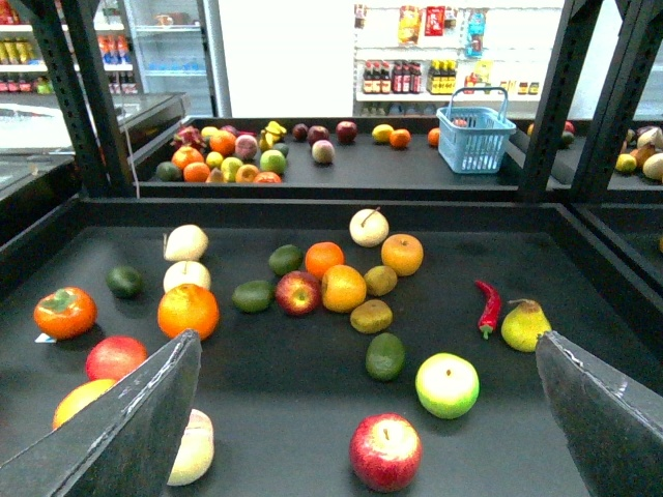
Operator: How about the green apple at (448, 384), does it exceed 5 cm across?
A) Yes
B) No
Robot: A
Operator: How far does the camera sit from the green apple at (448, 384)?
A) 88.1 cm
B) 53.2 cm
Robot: B
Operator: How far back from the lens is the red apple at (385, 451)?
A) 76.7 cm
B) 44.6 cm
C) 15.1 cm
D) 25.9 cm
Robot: B
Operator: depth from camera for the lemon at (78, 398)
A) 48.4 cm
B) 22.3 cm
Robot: A
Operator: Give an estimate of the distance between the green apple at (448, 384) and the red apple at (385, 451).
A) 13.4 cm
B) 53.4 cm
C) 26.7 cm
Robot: A
